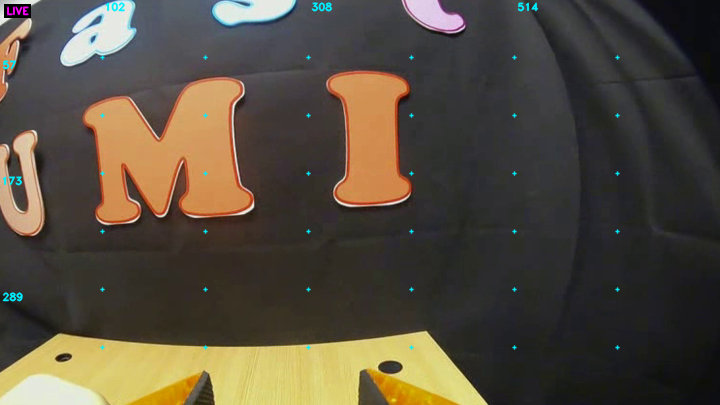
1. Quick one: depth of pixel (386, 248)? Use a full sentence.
Pixel (386, 248) has a depth from the camera of 68.4 centimeters.
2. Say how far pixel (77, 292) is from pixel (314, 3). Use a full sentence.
As the crow flies, pixel (77, 292) to pixel (314, 3) is 100.9 centimeters.
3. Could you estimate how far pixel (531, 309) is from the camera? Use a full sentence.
The image puts pixel (531, 309) at a depth of 66.5 centimeters.
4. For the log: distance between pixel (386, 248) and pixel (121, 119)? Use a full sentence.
The distance separating pixel (386, 248) and pixel (121, 119) is roughly 65.6 centimeters.
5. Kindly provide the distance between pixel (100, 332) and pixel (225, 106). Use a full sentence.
A straight line from pixel (100, 332) to pixel (225, 106) would be 77.8 centimeters long.
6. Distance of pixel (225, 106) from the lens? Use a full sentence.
Looking through the camera, pixel (225, 106) is about 54.9 centimeters away.
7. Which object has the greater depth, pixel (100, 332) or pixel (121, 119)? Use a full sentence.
Seen from the camera, of pixel (100, 332) and pixel (121, 119) the further one is pixel (100, 332).
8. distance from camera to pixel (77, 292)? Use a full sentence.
As far as I can tell, pixel (77, 292) is 54.4 centimeters from the camera.
